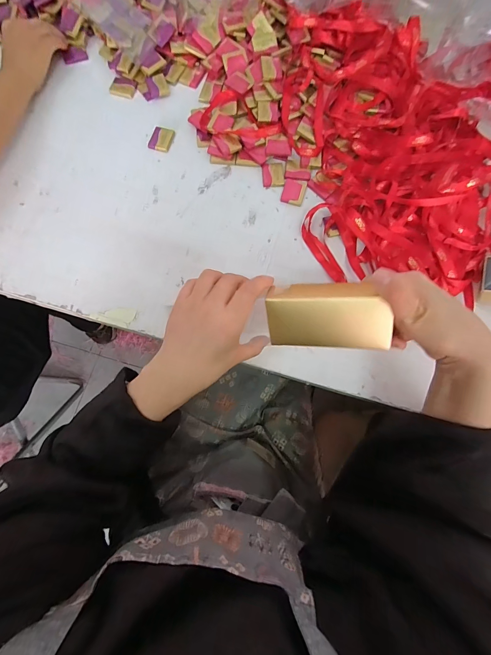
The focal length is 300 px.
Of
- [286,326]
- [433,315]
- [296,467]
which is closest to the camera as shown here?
[433,315]

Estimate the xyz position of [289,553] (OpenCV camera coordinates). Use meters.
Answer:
(0.043, 0.221, 0.294)

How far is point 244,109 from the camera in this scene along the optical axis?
0.481 m

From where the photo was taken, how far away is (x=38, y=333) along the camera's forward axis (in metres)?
0.671

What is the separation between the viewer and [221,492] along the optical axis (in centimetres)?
38.3

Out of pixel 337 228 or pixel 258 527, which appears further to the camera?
pixel 337 228

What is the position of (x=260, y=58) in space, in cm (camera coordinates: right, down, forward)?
(2.4, -42.7, 47.9)

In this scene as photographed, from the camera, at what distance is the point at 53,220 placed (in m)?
0.436

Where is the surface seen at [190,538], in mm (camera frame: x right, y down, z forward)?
(-50, 191, 273)

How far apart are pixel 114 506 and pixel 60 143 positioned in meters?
0.520

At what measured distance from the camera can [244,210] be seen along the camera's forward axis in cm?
44.5

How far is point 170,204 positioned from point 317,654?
0.497 meters

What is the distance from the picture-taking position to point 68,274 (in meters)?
0.414

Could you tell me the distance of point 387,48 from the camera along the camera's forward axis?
47.3cm

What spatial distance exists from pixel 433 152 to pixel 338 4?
0.309 metres

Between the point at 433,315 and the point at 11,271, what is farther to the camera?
the point at 11,271

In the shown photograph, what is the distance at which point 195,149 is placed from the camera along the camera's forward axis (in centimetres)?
47.1

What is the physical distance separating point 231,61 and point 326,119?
7.34 inches

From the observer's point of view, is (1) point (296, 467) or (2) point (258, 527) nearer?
(2) point (258, 527)

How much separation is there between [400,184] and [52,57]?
0.596 metres

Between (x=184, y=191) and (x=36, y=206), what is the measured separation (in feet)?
0.712

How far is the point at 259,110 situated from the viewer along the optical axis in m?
0.467

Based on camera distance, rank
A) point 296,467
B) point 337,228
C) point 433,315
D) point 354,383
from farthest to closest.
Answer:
1. point 296,467
2. point 337,228
3. point 354,383
4. point 433,315
